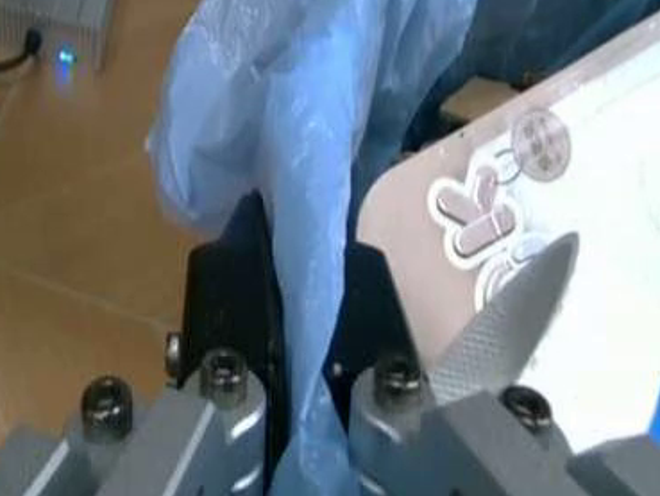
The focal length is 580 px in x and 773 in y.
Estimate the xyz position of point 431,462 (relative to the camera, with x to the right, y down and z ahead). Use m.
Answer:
(0.013, 0.021, 0.080)

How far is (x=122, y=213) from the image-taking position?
0.535m

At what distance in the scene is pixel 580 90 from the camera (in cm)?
14.4

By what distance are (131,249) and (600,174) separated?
453mm

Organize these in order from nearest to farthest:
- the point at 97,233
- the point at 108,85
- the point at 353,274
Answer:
the point at 353,274
the point at 97,233
the point at 108,85

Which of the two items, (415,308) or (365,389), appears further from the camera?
(415,308)

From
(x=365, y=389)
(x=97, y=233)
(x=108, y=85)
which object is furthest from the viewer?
(x=108, y=85)

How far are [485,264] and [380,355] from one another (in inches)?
1.71

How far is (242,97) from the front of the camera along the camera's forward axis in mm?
136

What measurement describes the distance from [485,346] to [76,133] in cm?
53.5

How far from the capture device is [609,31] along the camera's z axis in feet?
0.566

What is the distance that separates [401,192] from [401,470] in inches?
2.37

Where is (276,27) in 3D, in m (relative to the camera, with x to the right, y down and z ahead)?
(-0.013, -0.041, 0.141)

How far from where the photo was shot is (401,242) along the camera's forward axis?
0.131 metres

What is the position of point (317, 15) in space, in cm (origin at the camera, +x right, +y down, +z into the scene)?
(-0.3, -3.6, 12.1)

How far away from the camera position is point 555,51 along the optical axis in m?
0.176

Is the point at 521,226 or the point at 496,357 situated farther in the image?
the point at 521,226

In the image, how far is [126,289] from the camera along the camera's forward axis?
1.645 ft

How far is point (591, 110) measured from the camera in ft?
0.468

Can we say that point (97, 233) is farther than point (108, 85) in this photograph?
No

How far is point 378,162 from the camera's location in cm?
15.1

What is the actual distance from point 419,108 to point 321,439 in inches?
3.25
